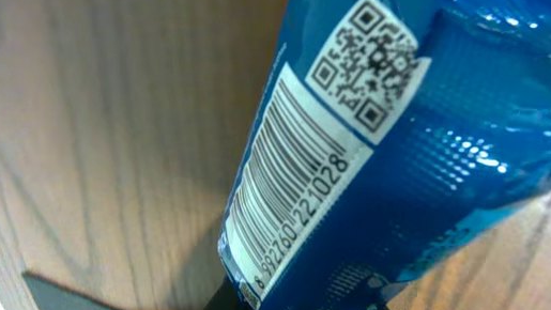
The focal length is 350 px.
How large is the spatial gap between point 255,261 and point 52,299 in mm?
215

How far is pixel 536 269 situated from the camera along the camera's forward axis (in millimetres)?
90

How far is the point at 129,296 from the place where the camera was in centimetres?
18.4

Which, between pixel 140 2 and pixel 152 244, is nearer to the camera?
pixel 140 2

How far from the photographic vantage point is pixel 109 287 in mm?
188

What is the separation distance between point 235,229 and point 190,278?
95 millimetres

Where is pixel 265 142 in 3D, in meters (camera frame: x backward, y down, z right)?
(-0.064, -0.002, -0.002)

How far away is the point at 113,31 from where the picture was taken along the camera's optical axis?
11.3 cm

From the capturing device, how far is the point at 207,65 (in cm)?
10.5

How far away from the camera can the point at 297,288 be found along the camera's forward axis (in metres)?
0.063

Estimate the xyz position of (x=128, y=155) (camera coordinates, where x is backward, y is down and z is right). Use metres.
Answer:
(-0.136, 0.000, -0.056)

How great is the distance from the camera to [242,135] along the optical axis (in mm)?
110

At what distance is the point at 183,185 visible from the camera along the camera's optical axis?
0.131 metres

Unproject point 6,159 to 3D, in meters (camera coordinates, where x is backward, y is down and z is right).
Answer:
(-0.172, 0.002, -0.128)

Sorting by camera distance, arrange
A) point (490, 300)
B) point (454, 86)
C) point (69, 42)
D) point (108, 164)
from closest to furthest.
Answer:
point (454, 86)
point (490, 300)
point (69, 42)
point (108, 164)

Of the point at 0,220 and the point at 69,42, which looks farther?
the point at 0,220

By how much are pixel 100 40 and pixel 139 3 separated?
0.073 feet

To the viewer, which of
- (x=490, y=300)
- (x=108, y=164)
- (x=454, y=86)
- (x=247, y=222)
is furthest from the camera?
(x=108, y=164)

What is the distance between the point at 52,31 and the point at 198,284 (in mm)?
113

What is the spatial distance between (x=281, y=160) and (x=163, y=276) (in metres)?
0.128

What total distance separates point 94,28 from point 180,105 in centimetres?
3.7

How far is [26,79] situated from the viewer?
14.1 centimetres

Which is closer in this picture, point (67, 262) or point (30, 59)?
point (30, 59)
